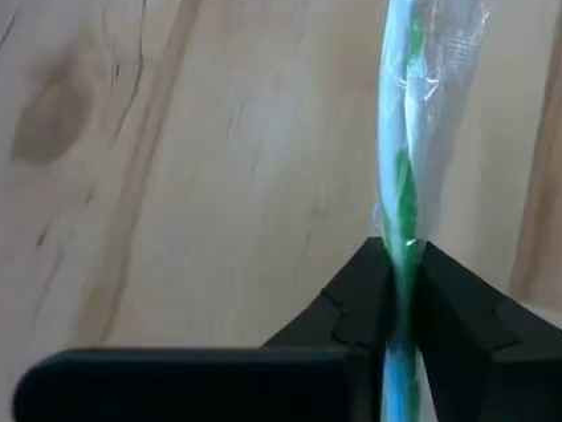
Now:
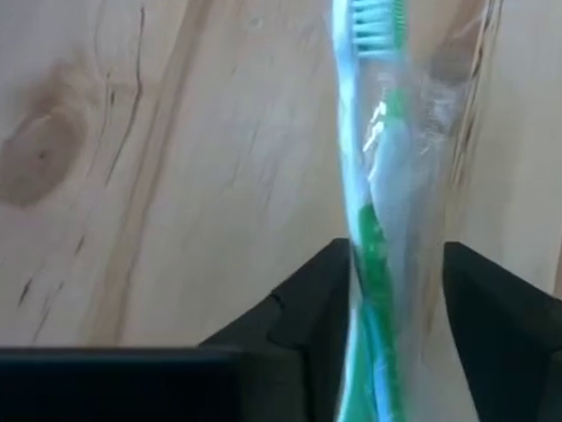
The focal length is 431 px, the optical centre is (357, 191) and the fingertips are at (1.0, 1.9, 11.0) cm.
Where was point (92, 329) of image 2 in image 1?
[97, 278]
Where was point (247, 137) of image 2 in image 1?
[236, 108]
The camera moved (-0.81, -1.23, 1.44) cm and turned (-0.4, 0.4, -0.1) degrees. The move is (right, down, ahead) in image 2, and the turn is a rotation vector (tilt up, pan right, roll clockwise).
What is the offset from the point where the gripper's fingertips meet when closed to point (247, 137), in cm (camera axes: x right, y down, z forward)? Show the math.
Match in image 1: (236, 108)
Lens distortion: small
Without the rotation = (236, 108) rotated by (0.4, -0.4, 0.1) degrees = (233, 104)
Shift in y = 104 - 137 = -33 px
Pixels from centre = 104 - 191 = -87 px
Depth = (focal length * move down - pixels from centre * move ahead) / shift = (431 * (-1.23) - (-87) * 1.44) / (-33) = (-530.13 - (-125.28)) / (-33) = -404.85 / (-33) = 12.3 cm
Right of the camera = (x - centre x) * depth / focal length = (247 - 357) * 12.3 / 431 = -3.1 cm
Down from the camera = (y - centre y) * depth / focal length = (137 - 191) * 12.3 / 431 = -1.5 cm
From the fingertips = (right, down, depth) - fingertips = (-3.1, -1.5, 12.3) - (1.0, 1.9, 11.0) = (-4.1, -3.4, 1.3) cm
Between the fingers? no
